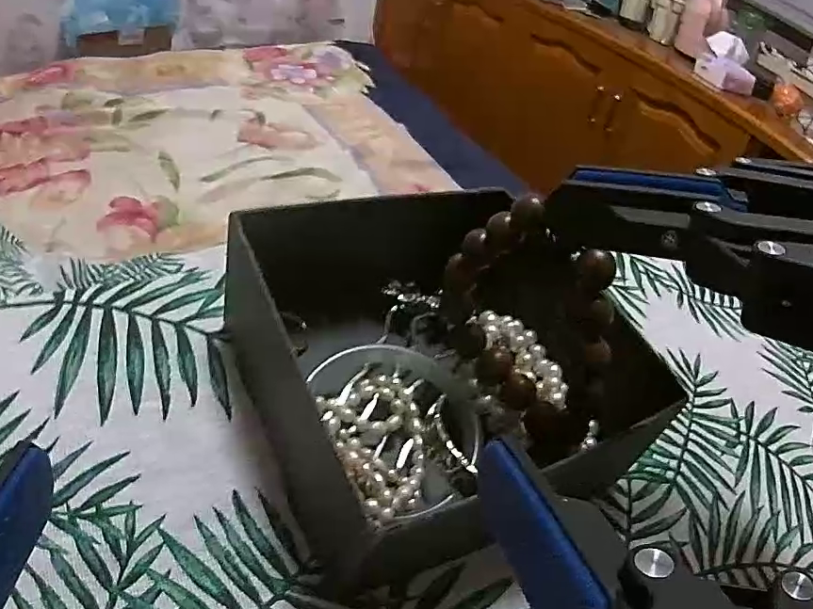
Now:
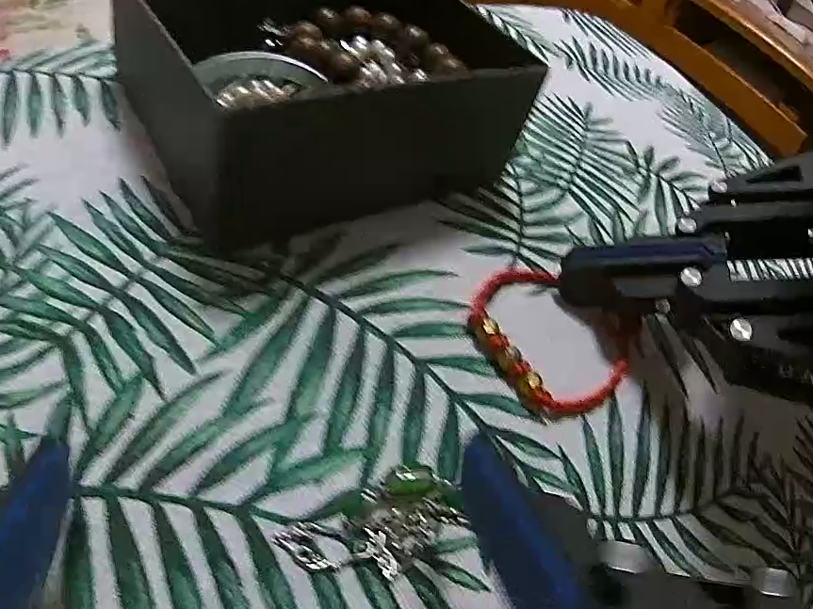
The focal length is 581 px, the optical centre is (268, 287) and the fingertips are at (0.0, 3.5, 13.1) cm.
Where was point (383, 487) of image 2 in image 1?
out of view
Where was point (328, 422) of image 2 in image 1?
out of view
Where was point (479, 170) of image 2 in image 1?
[598, 488]
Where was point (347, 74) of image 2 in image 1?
[477, 361]
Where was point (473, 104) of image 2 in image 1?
[616, 455]
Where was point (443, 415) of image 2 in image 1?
out of view
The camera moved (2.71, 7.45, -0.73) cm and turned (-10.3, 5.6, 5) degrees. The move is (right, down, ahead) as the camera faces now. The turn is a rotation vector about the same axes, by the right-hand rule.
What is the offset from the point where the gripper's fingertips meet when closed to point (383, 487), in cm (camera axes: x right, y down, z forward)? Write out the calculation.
In image 1: out of view, so can't triangulate
Depth ≈ 14.0 cm
Right of the camera ≈ 2.9 cm
Down from the camera ≈ 5.1 cm
Offset = (right, down, depth) − fingertips = (2.9, 5.1, 14.0) − (0.0, 3.5, 13.1) = (2.9, 1.6, 0.9) cm
Would closing now pinch that exact spot? maybe
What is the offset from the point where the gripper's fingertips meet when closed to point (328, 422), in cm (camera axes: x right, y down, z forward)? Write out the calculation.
In image 1: out of view, so can't triangulate
Depth ≈ 15.0 cm
Right of the camera = (x − centre x) × depth / focal length = (328 − 268) × 15.0 / 581 = 1.5 cm
Down from the camera = (y − centre y) × depth / focal length = (422 − 287) × 15.0 / 581 = 3.5 cm
Offset = (right, down, depth) − fingertips = (1.5, 3.5, 15.0) − (0.0, 3.5, 13.1) = (1.5, 0.0, 1.9) cm
Would closing now pinch that exact spot? no
